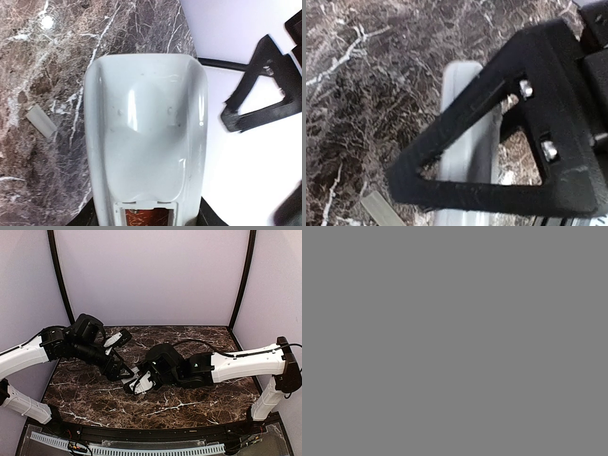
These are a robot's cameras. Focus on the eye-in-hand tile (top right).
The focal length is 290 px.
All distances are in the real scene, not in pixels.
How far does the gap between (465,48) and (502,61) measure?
347 mm

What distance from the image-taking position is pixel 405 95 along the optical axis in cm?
37.4

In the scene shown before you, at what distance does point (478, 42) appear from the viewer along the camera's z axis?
1.486ft

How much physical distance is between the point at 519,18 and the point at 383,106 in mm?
309

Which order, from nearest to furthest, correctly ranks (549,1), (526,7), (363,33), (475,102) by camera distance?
(475,102) → (363,33) → (526,7) → (549,1)

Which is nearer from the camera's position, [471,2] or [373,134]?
[373,134]

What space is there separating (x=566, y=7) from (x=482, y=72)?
582 mm

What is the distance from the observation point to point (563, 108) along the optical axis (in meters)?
0.086

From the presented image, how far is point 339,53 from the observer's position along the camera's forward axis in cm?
37.3

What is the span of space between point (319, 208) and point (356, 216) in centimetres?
4.3

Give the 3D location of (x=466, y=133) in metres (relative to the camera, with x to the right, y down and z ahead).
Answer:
(0.004, 0.008, 0.119)

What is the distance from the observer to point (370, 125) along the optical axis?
342 millimetres

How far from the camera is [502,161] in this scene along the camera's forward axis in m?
0.371

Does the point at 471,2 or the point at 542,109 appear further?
the point at 471,2

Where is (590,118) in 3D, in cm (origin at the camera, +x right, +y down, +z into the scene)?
(4.2, 0.1, 8.6)

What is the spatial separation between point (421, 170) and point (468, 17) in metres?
0.405

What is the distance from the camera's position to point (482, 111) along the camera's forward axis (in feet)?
0.356

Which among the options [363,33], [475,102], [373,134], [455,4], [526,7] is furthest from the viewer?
[526,7]

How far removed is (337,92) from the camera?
34.8 cm

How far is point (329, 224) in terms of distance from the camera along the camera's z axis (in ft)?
0.910

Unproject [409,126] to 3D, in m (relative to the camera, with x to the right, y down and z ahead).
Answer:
(-0.059, 0.017, 0.356)

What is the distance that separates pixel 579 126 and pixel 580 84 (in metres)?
0.014

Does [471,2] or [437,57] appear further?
[471,2]
